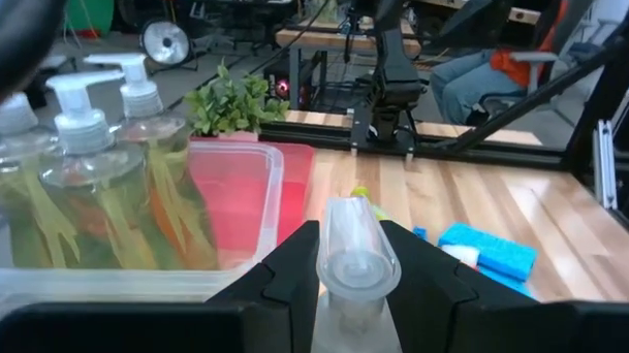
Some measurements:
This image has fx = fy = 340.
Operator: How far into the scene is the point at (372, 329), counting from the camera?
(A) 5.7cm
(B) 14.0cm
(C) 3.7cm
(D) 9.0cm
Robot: D
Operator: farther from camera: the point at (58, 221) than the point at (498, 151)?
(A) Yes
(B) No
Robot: B
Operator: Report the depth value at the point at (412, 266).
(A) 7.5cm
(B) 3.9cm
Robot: A
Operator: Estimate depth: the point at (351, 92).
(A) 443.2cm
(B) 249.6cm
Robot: B
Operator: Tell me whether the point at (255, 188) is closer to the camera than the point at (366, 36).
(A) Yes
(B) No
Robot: A
